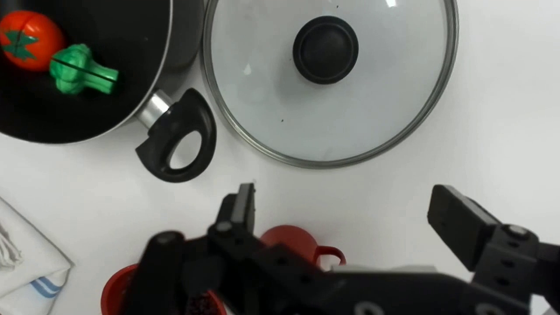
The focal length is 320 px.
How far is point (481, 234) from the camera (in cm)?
12.4
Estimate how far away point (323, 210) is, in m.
0.383
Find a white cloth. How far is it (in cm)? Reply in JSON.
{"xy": [32, 279], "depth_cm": 45.7}
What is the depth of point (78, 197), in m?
0.418
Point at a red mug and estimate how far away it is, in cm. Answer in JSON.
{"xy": [290, 235], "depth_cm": 36.7}
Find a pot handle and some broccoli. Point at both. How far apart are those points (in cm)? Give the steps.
Pot handle: pixel (187, 117), depth ≈ 25.5 cm
Broccoli: pixel (78, 73), depth ≈ 31.4 cm
Gap in the image plane ≈ 13.3 cm
Depth gap = 31.4 - 25.5 = 5.9 cm
Total distance = sqrt(gap in the image plane^2 + depth gap^2) = sqrt(13.3^2 + 5.9^2) = 14.5 cm
